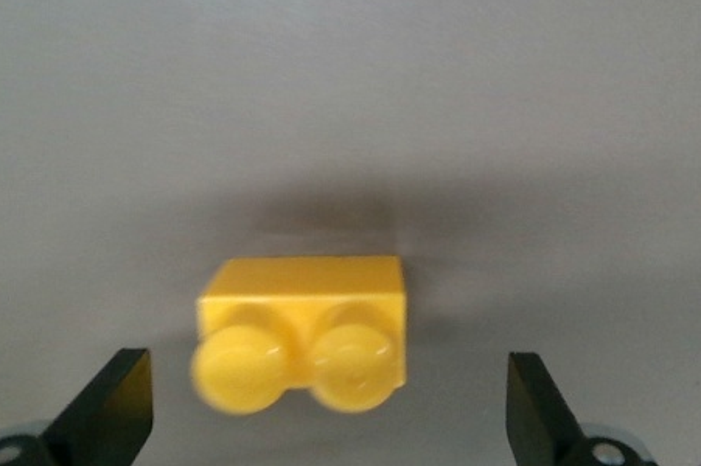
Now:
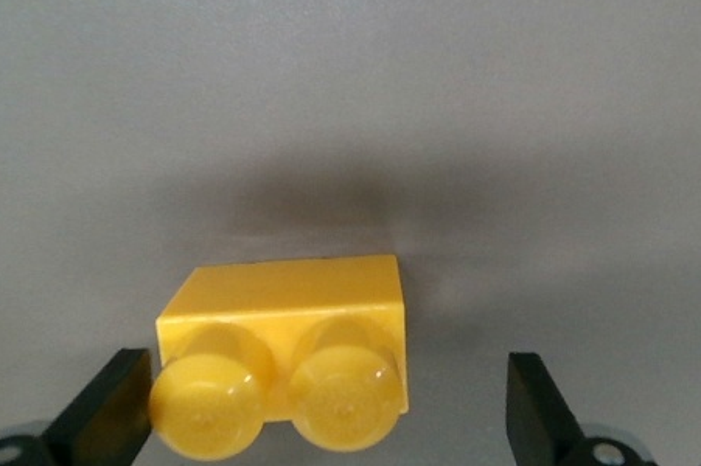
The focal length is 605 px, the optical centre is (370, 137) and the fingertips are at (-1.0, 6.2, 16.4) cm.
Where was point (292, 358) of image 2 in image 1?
[311, 333]
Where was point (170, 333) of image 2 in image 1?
[209, 309]
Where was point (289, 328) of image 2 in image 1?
[308, 310]
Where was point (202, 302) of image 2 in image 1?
[236, 286]
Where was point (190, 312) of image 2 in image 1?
[226, 294]
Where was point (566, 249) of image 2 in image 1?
[555, 257]
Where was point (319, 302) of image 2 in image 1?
[333, 290]
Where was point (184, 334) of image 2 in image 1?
[221, 311]
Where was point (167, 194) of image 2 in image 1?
[207, 201]
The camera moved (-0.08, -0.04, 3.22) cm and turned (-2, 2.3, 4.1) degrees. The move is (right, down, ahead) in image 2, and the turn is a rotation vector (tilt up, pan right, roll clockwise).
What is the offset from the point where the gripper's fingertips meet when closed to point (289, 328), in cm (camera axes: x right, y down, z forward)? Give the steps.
Match in image 1: (308, 310)
Lens distortion: small
Corrected for the turn = (308, 310) rotated by (2, -2.3, -4.1) degrees = (296, 293)
Shift in y = 293 - 328 = -35 px
Pixels from centre = 293 - 137 = 156 px
Depth = (focal length · move down - pixels from centre · move ahead) / shift = (605 · (-0.04) - 156 · 3.22) / (-35) = (-24.2 - 502.32) / (-35) = -526.52 / (-35) = 15.0 cm
Right of the camera = (x - centre x) · depth / focal length = (289 - 370) · 15.0 / 605 = -2.0 cm
Down from the camera = (y - centre y) · depth / focal length = (328 - 137) · 15.0 / 605 = 4.7 cm
From the fingertips = (right, down, depth) - fingertips = (-2.0, 4.7, 15.0) - (-1.0, 6.2, 16.4) = (-1.0, -1.5, -1.4) cm
Would closing now pinch that exact spot? maybe
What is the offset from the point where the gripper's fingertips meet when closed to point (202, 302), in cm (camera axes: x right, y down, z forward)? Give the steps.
Match in image 1: (236, 286)
Lens distortion: small
Corrected for the turn = (236, 286) rotated by (2, -2.3, -4.1) degrees = (222, 275)
Shift in y = 275 - 302 = -27 px
Pixels from centre = 275 - 137 = 138 px
Depth = (focal length · move down - pixels from centre · move ahead) / shift = (605 · (-0.04) - 138 · 3.22) / (-27) = (-24.2 - 444.36) / (-27) = -468.56 / (-27) = 17.4 cm
Right of the camera = (x - centre x) · depth / focal length = (202 - 370) · 17.4 / 605 = -4.8 cm
Down from the camera = (y - centre y) · depth / focal length = (302 - 137) · 17.4 / 605 = 4.7 cm
From the fingertips = (right, down, depth) - fingertips = (-4.8, 4.7, 17.4) - (-1.0, 6.2, 16.4) = (-3.8, -1.5, 1.0) cm
Would closing now pinch that exact spot? maybe
